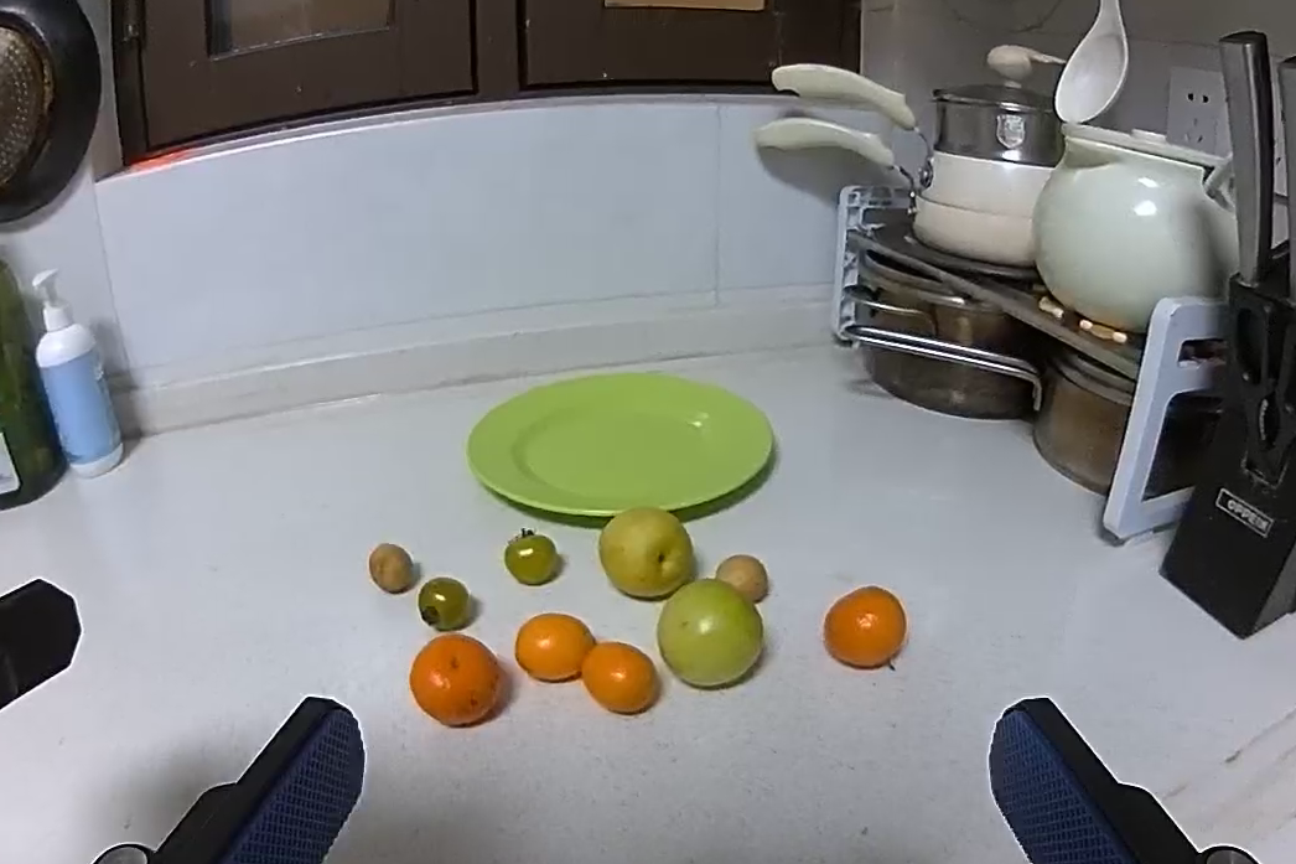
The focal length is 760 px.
A vertical line sweeps across the photo from right to left. Which does it reach last, the green tomato at (532, 553) or the orange at (862, 626)?
Answer: the green tomato
From the camera's view, which side of the green tomato at (532, 553) faces away from the orange at (862, 626), right or left, so a sideways reach there won't hit the orange at (862, 626)?
Answer: left
